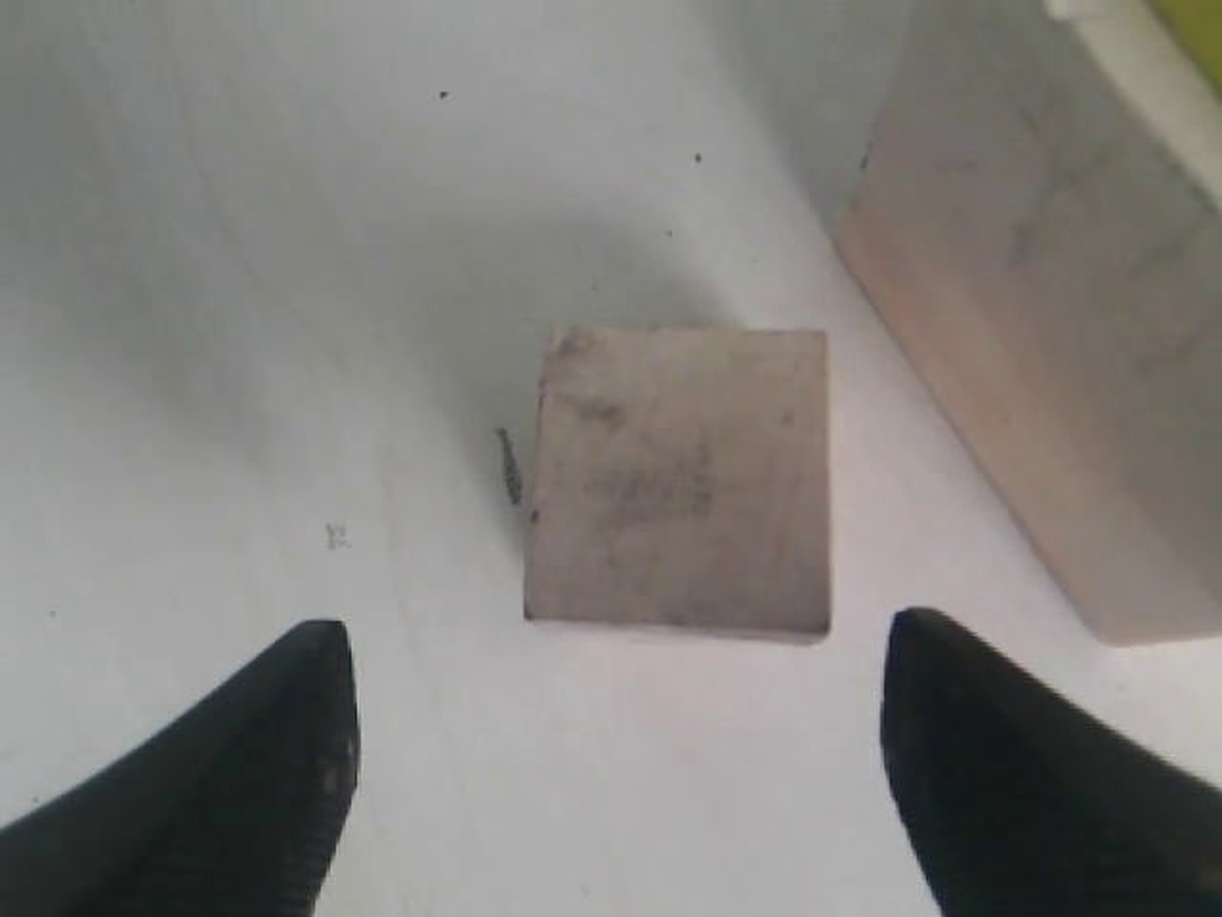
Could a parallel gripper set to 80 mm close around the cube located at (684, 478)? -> Yes.
